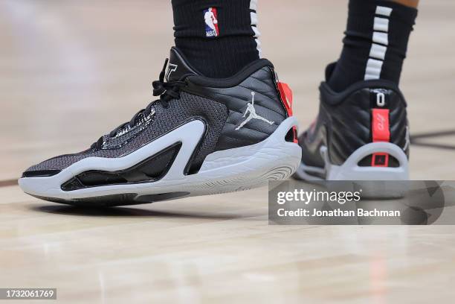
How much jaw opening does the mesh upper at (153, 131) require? About 8 cm across.
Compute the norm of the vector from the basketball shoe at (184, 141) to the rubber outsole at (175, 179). Approximately 4 cm.
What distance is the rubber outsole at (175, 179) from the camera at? Close to 173 cm.
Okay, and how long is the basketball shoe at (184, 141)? 32 cm end to end.
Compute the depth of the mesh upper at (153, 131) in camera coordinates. 175 cm, roughly.
